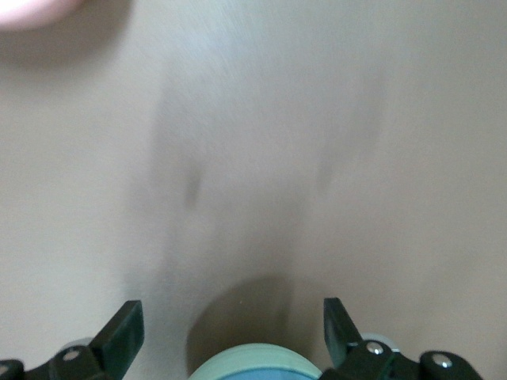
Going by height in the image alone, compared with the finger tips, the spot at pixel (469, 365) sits lower.
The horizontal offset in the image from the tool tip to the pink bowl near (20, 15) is 119mm left.
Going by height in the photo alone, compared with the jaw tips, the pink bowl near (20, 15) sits higher.
